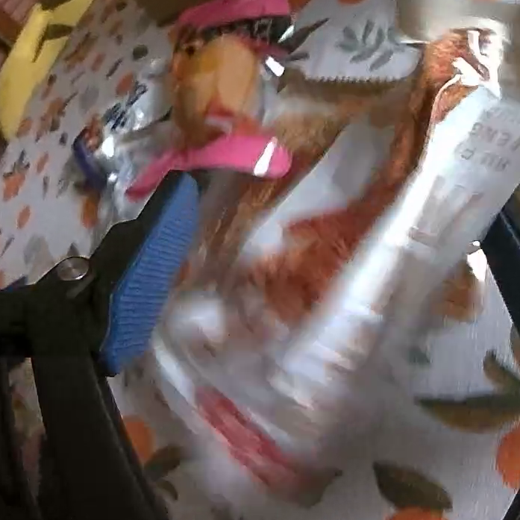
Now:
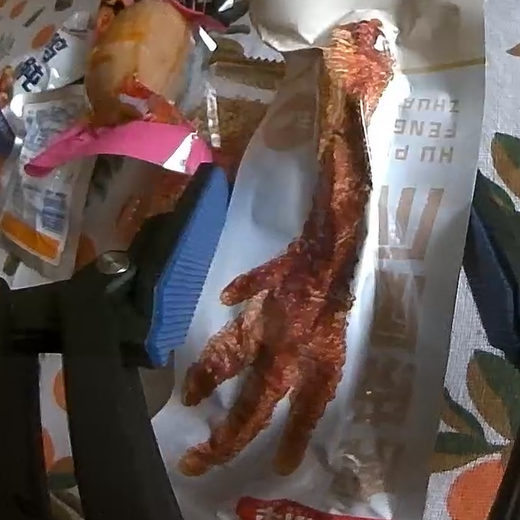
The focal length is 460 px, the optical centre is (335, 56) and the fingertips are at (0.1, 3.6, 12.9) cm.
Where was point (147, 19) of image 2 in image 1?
[220, 52]
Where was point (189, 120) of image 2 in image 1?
[269, 133]
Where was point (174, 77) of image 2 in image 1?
[251, 98]
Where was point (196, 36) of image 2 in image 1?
[264, 65]
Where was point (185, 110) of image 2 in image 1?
[264, 125]
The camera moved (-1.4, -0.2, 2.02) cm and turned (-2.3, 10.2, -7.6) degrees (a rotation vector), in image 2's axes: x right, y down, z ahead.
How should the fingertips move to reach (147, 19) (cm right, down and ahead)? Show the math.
Same point in image 1: (220, 52)
Lens distortion: too large to triangulate
Depth ~ 14.6 cm
Right of the camera ~ -6.4 cm
Down from the camera ~ -1.3 cm
Offset = (right, down, depth) - fingertips = (-6.4, -1.3, 14.6) - (0.1, 3.6, 12.9) = (-6.5, -4.9, 1.7) cm
If I closed now, would that point be between the fingertips? no
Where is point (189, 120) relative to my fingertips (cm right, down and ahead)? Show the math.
Same point in image 1: (269, 133)
Lens distortion: too large to triangulate
Depth ~ 13.8 cm
Right of the camera ~ -4.6 cm
Down from the camera ~ 2.0 cm
Offset = (right, down, depth) - fingertips = (-4.6, 2.0, 13.8) - (0.1, 3.6, 12.9) = (-4.7, -1.6, 0.9) cm
If I closed now, would that point be between the fingertips? maybe
